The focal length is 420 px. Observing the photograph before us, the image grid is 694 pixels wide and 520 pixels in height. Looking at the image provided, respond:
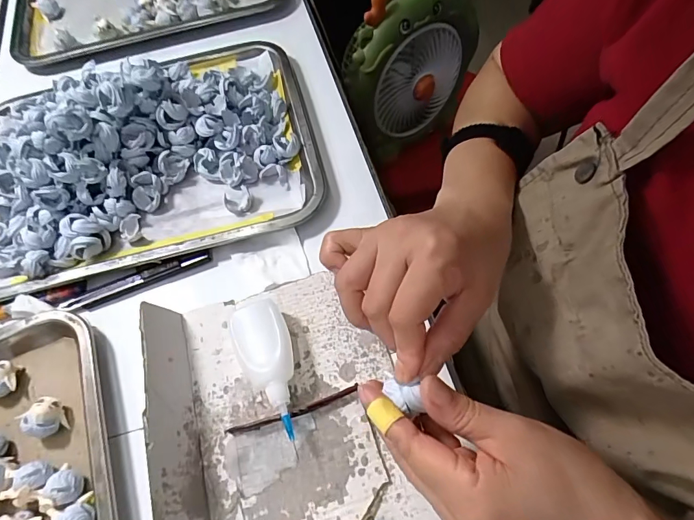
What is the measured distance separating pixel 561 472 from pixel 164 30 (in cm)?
55.1

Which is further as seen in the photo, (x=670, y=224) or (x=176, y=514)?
(x=176, y=514)

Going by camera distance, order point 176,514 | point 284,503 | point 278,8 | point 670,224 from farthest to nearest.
point 278,8 → point 284,503 → point 176,514 → point 670,224

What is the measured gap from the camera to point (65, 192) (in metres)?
0.367

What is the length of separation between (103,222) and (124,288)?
67 mm

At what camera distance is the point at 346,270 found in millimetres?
233

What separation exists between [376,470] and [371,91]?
47.7 centimetres

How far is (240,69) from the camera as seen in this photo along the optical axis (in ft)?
1.483

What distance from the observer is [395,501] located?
27.9 centimetres

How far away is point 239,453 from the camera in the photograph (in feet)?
0.964

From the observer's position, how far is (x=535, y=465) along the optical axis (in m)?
0.197

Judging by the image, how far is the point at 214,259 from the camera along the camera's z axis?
0.376 meters

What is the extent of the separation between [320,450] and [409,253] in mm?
167

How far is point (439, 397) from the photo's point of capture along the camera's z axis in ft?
0.712

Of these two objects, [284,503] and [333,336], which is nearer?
[284,503]

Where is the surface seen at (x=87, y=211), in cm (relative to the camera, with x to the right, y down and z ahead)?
(-23.9, -4.5, 38.3)

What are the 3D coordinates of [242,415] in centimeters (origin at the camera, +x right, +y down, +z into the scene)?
(-7.9, 11.7, 31.2)

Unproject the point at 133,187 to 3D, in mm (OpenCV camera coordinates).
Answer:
(-201, -68, 393)

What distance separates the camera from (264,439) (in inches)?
11.79

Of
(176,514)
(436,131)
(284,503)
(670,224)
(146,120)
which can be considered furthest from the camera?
(436,131)

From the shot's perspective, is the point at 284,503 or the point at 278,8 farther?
the point at 278,8

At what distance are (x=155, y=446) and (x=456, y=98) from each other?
2.144 ft

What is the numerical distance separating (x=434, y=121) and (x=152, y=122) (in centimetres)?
45.9
